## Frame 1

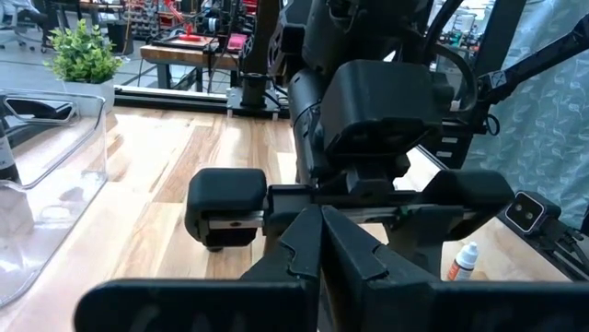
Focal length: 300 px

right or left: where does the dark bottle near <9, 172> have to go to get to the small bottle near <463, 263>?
Right
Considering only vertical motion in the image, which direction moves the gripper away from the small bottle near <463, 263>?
Up
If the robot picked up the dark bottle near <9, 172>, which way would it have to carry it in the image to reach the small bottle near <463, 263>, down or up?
Down
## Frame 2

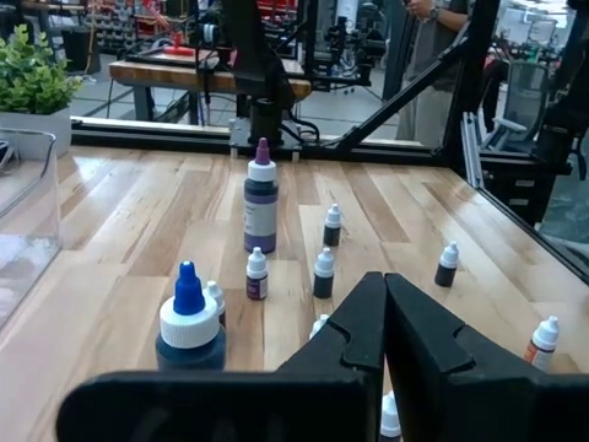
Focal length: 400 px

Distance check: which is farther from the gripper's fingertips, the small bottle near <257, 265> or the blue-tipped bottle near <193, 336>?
The small bottle
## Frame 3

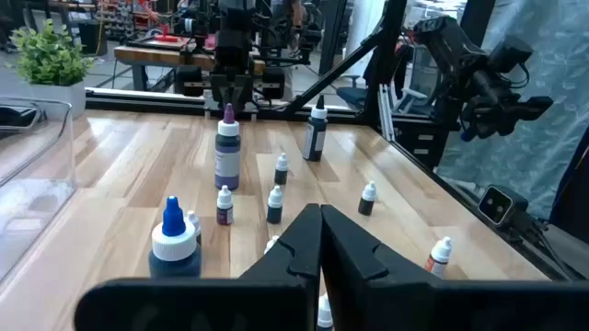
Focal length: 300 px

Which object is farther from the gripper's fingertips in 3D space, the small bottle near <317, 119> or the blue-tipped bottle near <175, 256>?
The small bottle
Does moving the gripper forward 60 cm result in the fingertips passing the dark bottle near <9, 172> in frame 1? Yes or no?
Yes
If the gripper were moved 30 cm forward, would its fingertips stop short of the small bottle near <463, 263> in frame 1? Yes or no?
No
